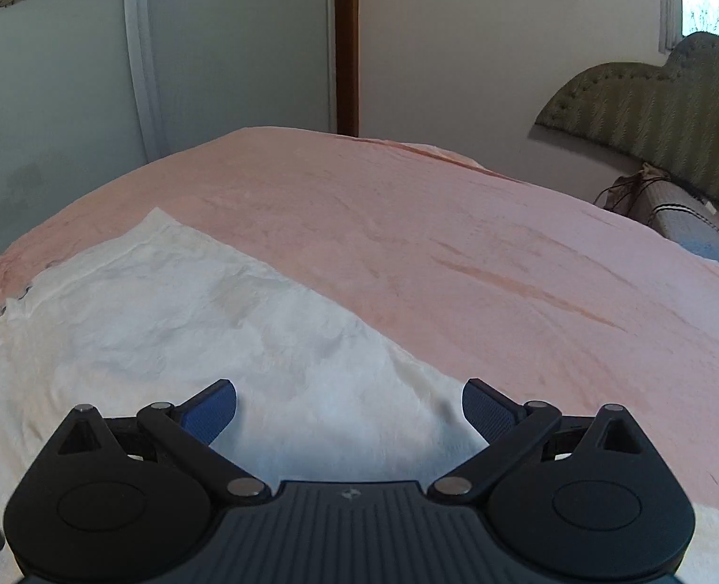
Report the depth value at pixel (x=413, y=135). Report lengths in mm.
1271 mm.

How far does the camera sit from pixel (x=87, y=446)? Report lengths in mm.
64 mm.

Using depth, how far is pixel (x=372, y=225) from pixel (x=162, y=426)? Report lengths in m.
0.292 m.

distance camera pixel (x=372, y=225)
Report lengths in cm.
34.1 cm.

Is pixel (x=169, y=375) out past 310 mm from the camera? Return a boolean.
False

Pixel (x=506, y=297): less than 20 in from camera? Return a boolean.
True

